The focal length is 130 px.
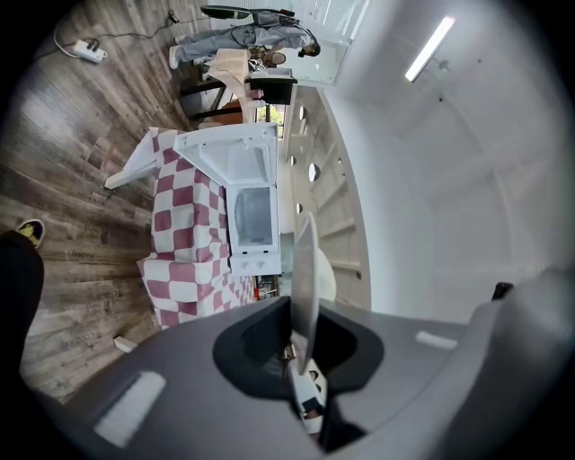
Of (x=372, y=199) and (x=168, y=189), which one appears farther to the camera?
(x=372, y=199)

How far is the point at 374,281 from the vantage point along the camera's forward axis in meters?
1.572

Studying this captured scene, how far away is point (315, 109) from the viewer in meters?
3.721

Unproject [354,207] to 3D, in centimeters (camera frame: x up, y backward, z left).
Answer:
(31.2, -186.2, -94.7)

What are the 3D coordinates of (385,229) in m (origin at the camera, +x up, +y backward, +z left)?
(-0.004, -1.724, -1.391)

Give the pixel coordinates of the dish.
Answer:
[305, 265]

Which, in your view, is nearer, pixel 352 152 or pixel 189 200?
pixel 189 200

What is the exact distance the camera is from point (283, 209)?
6137mm

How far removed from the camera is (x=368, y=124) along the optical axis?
2.105 m

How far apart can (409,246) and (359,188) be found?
4.087 ft

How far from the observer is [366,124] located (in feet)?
6.864

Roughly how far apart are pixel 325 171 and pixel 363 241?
13.386ft

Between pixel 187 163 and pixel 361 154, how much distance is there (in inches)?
93.48

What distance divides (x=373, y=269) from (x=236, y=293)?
168.2 centimetres

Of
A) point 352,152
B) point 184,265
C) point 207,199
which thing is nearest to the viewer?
point 184,265

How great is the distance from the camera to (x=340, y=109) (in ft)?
6.842

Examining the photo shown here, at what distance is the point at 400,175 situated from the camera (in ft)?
6.394

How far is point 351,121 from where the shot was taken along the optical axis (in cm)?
204.2
